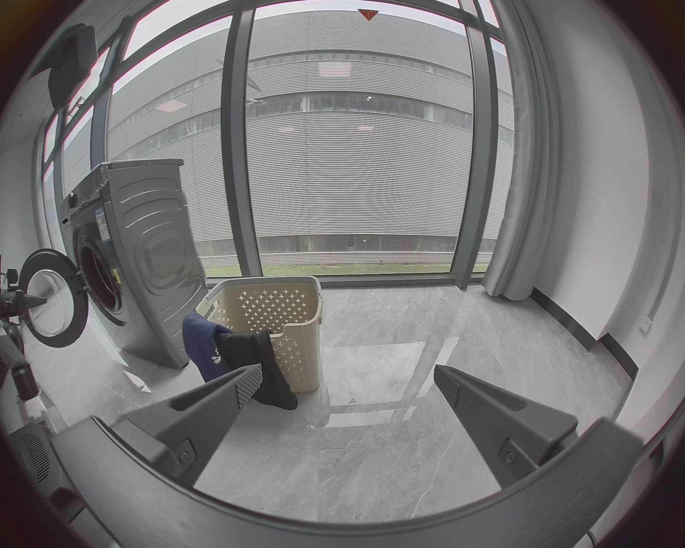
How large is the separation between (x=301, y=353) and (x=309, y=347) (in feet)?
0.108

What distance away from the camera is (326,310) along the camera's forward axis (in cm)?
103.0

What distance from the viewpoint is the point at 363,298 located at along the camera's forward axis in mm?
1156

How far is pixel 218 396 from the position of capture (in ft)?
0.198

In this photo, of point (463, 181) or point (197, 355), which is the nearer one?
point (197, 355)

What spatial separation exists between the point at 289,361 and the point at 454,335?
811 mm

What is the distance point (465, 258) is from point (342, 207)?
36.12 inches

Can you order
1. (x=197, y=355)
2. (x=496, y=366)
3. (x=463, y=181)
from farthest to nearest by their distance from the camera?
(x=463, y=181), (x=496, y=366), (x=197, y=355)

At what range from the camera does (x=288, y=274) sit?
1.294 meters

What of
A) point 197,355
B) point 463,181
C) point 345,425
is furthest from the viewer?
point 463,181

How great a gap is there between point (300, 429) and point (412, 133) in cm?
150.5

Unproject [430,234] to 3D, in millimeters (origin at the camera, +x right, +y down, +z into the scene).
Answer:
(618, -272, 1216)

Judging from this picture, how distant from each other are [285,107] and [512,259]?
5.497 ft

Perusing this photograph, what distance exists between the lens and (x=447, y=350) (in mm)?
753

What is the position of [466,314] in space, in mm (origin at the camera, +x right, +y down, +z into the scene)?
(755, 247, 985)

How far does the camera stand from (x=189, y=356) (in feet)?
1.394

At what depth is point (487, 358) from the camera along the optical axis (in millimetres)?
684

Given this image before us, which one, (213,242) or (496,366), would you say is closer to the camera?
(496,366)

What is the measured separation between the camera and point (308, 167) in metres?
0.980

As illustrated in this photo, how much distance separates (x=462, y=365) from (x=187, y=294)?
1.258 metres

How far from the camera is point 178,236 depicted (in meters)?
0.623

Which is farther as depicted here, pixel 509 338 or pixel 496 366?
pixel 509 338

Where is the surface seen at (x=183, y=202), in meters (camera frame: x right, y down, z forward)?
(-0.705, -0.313, 0.628)
